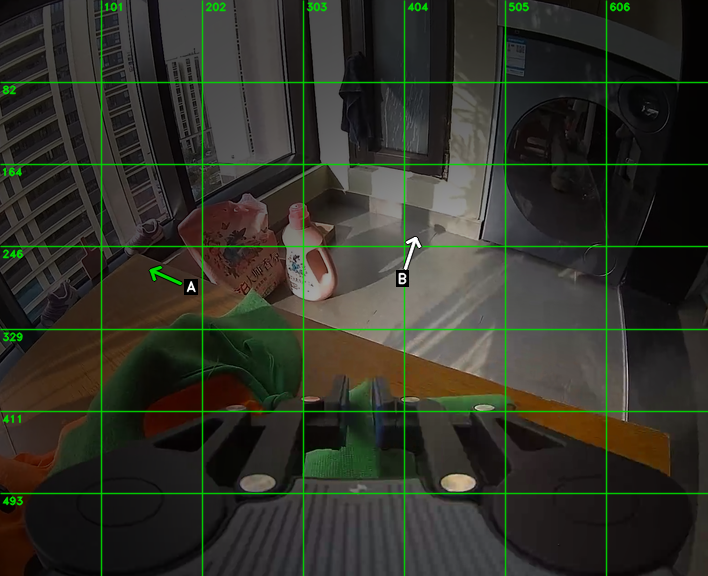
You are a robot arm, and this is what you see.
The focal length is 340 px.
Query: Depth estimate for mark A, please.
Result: approx. 0.355 m
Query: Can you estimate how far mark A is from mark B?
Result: approx. 1.111 m
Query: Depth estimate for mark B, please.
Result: approx. 1.339 m
